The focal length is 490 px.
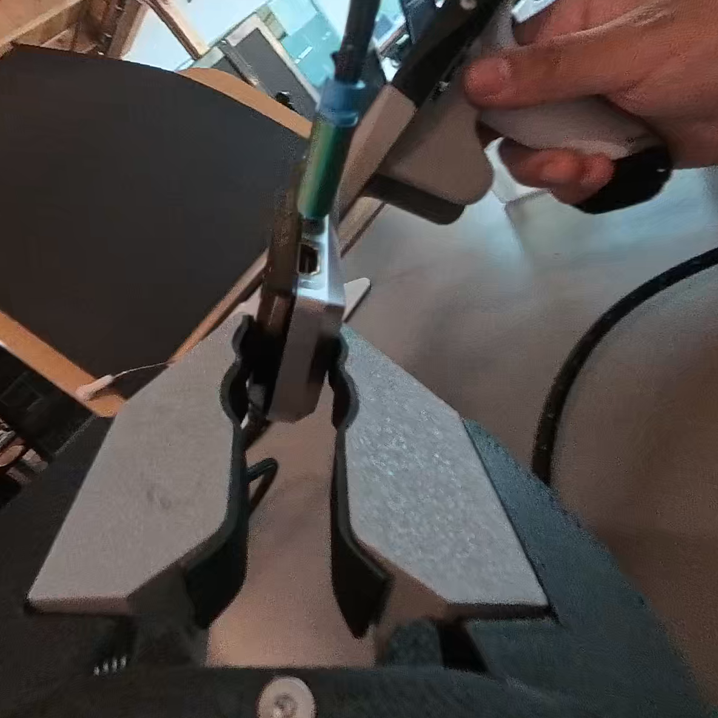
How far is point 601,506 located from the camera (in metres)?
0.193

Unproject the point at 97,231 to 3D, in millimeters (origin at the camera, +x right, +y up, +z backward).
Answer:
(-205, 98, -354)

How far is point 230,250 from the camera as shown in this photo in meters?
0.373

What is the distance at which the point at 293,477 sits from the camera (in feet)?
1.072

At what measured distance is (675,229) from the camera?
287 mm

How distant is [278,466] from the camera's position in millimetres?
344

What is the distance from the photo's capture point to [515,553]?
0.073 metres

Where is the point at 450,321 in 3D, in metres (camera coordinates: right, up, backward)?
(0.058, 0.025, -0.354)

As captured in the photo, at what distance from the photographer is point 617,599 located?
0.069 metres

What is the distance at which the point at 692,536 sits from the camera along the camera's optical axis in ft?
0.554

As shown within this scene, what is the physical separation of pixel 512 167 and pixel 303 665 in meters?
0.246

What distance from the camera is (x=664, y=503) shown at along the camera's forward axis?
18.1cm

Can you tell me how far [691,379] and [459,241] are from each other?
26.6 centimetres

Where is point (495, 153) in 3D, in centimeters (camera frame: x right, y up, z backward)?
(11.3, 18.1, -45.8)
